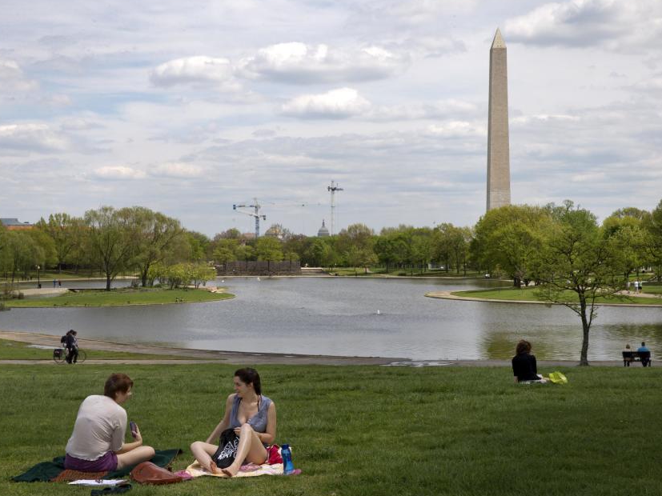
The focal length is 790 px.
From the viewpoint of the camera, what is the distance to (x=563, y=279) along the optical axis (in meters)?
33.4

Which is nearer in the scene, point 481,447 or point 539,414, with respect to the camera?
point 481,447

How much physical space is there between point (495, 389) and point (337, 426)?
450cm

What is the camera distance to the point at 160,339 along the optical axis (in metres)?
44.7

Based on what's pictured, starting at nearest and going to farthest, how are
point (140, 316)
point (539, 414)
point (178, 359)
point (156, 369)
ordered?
1. point (539, 414)
2. point (156, 369)
3. point (178, 359)
4. point (140, 316)

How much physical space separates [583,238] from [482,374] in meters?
17.9

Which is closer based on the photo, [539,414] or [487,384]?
[539,414]

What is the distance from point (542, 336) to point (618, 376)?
27.2 metres

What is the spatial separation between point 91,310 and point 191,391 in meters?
56.5

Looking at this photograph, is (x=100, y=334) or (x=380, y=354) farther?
(x=100, y=334)

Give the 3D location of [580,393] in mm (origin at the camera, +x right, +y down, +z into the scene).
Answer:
(4482, 2608, 14144)

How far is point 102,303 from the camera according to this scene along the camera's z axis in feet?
251

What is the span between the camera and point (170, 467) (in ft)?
30.1

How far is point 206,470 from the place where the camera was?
8.89 meters

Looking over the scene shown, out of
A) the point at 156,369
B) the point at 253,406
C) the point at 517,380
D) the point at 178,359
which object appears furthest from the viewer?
the point at 178,359

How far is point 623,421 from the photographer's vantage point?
36.4 ft

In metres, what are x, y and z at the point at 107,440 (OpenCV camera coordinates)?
(-2.53, 2.18, 8.94)

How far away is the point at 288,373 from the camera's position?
2075 centimetres

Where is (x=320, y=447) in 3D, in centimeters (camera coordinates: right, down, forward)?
(-13, 254, 1003)

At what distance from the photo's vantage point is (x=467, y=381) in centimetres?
1667

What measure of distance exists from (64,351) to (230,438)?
72.7 feet

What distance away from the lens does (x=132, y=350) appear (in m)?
34.5

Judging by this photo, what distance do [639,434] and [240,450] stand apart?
5167 mm
